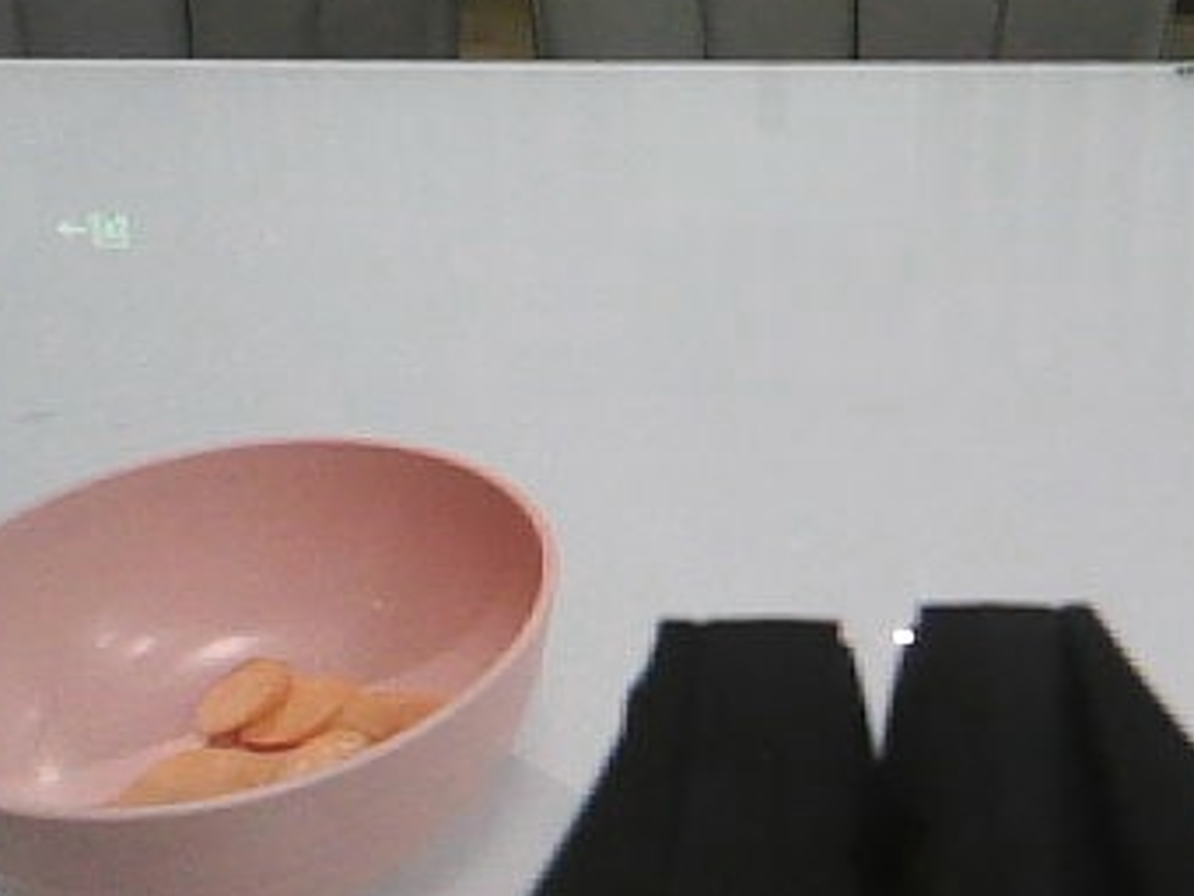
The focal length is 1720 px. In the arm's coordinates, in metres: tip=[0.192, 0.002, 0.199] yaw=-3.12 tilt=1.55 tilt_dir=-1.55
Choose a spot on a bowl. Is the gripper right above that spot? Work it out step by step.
Bowl: at (43, 670)
Spot straight below the gripper: (880, 745)
Error right in the picture ~ -0.188 m
Error up in the picture ~ 0.225 m
Picture right, in the arm's axes = (cos(yaw), sin(yaw)) = (cos(-3.12), sin(-3.12)) = (-1.000, -0.022)
Picture up, in the arm's axes = (-sin(yaw), cos(yaw)) = (0.022, -1.000)
Move = error right * picture right + error up * picture up = -0.188 * (-1.000, -0.022) + 0.225 * (0.022, -1.000) = (0.193, -0.221) m
Target = tip + move = (0.192, 0.002) + (0.193, -0.221) = (0.385, -0.219) m
Length of the move = sqrt(0.193**2 + (-0.221)**2) = 0.293 m
Lined up (within 0.02 m)? 0.293 >= 0.02, so no
